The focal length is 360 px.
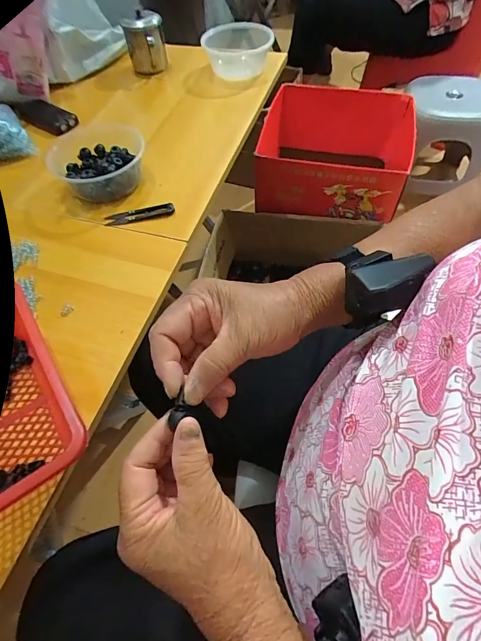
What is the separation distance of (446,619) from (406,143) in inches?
47.89

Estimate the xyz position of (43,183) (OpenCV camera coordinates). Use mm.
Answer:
(-316, -219, 574)

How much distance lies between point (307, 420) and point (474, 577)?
0.188 m

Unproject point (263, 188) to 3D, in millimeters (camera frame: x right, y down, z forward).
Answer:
(57, -327, 888)

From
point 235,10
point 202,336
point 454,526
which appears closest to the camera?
point 454,526

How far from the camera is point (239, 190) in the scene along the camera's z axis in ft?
4.272

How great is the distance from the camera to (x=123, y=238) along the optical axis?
50.8 cm

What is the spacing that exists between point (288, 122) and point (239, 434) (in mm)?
958

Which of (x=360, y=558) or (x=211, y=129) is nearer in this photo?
(x=360, y=558)

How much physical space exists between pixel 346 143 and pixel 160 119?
602 millimetres

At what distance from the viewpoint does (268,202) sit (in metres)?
0.917

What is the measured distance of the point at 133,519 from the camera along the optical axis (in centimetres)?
21.3

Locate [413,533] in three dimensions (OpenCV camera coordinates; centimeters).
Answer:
(8.1, 10.0, 16.8)

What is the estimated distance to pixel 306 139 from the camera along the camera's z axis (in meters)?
1.096

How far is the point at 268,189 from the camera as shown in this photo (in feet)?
2.917

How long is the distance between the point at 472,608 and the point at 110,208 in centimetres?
56.4

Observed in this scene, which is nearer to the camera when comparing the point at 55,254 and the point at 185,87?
the point at 55,254

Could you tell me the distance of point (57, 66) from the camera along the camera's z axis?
718 millimetres

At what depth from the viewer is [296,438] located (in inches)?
12.97

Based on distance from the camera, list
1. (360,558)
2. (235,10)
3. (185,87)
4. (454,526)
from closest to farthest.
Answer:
(454,526) < (360,558) < (185,87) < (235,10)

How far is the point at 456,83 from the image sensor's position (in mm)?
1084

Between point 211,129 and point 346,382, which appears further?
point 211,129

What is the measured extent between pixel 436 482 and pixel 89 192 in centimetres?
54.8
